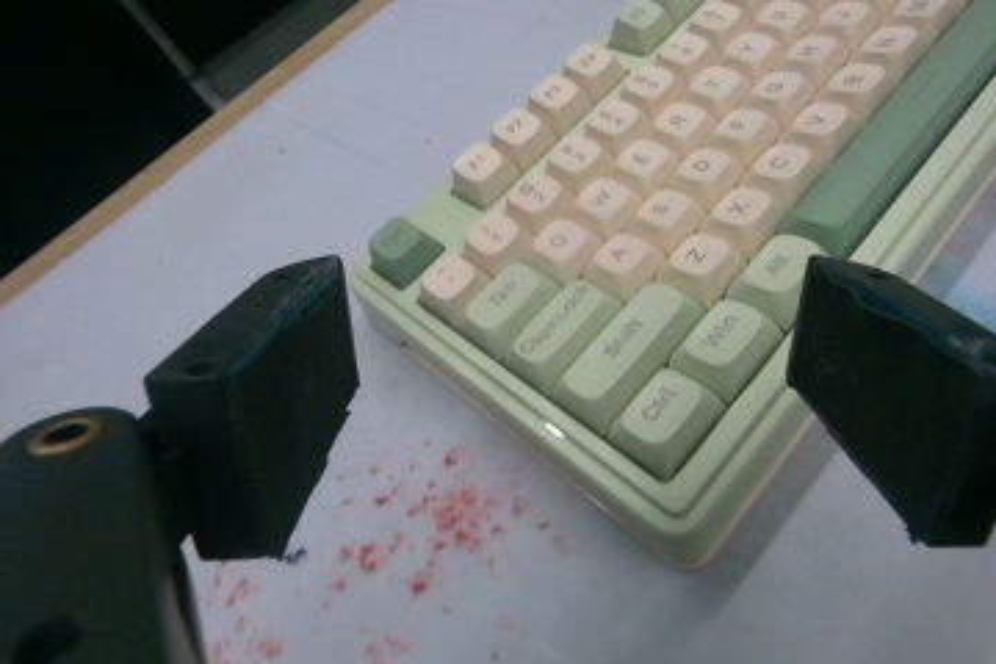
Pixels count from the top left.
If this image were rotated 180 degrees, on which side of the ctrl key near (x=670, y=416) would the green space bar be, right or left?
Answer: left
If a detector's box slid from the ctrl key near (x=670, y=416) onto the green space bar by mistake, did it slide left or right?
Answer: right
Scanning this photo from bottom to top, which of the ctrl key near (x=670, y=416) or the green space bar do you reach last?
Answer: the green space bar
